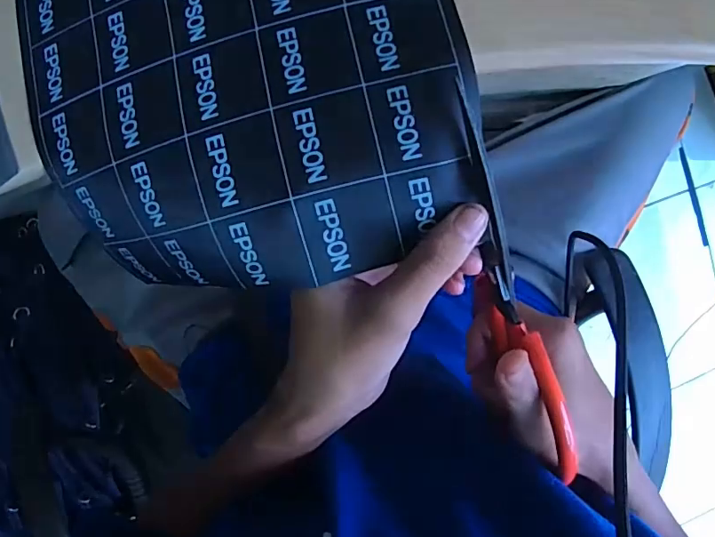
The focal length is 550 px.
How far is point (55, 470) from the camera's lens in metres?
0.659

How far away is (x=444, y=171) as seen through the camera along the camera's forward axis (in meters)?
0.224

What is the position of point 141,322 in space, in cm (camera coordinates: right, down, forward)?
(-21.6, 5.0, 51.3)

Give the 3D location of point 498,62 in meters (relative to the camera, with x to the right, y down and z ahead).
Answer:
(0.061, -0.094, 0.227)

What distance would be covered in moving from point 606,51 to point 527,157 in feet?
0.824

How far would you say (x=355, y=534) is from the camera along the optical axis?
8.55 inches

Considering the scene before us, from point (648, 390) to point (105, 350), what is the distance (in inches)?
29.85

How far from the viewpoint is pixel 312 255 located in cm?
23.5

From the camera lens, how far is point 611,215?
0.477 metres

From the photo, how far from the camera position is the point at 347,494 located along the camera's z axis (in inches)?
9.55

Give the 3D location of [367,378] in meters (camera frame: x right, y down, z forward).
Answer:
(0.005, 0.048, 0.238)

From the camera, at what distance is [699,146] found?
36.09 inches

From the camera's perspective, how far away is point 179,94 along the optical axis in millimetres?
229

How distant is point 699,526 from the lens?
1.079 meters
